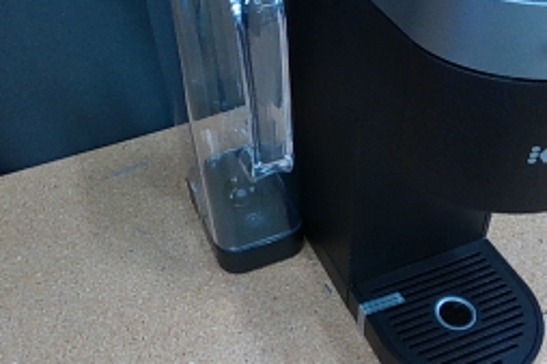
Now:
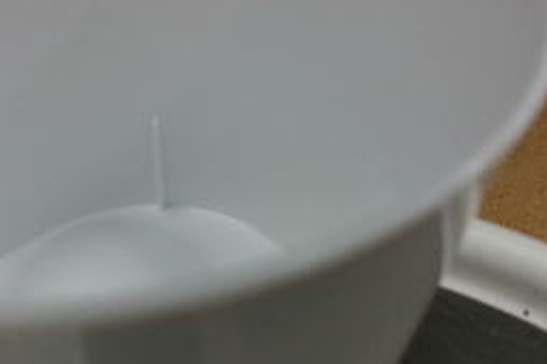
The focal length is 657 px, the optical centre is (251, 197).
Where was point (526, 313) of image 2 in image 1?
out of view
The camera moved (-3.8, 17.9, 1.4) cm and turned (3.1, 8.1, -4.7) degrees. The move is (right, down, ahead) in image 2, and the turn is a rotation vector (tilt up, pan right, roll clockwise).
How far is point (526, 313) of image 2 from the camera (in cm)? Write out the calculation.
Match in image 1: out of view, so can't triangulate
Estimated depth ~ 14.9 cm
